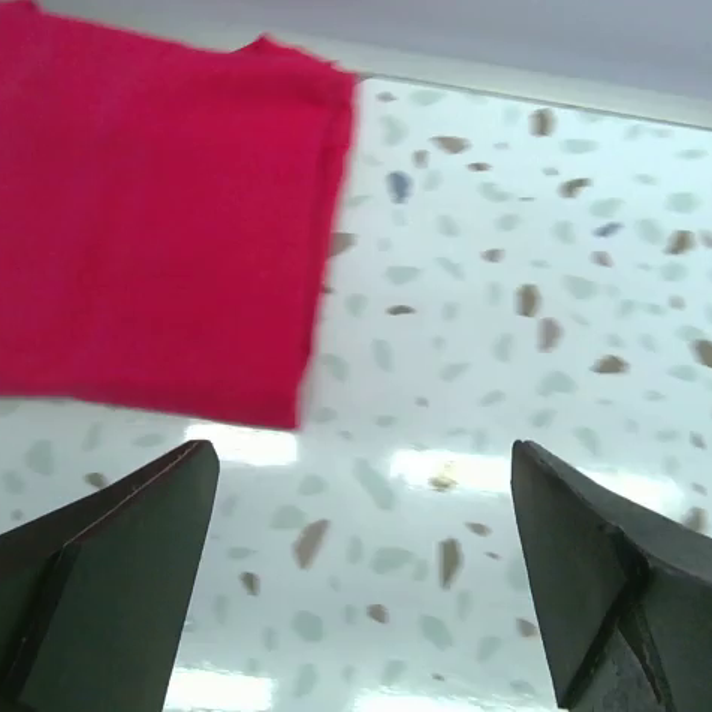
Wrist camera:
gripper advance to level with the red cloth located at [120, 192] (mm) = 214
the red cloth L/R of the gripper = left
